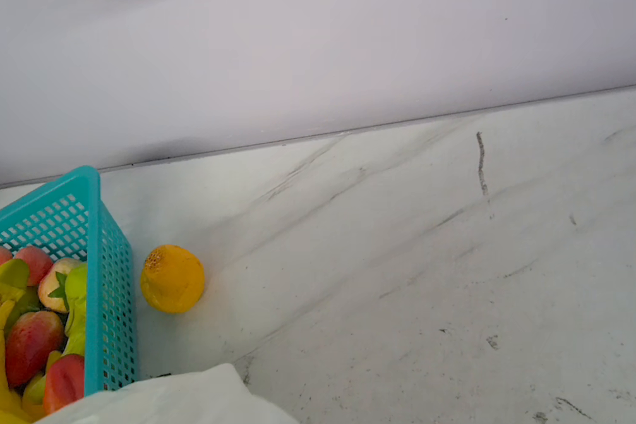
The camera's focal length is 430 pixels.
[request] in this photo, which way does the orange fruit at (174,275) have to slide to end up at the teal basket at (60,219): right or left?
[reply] left
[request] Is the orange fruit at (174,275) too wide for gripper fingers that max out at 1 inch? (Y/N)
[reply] Y
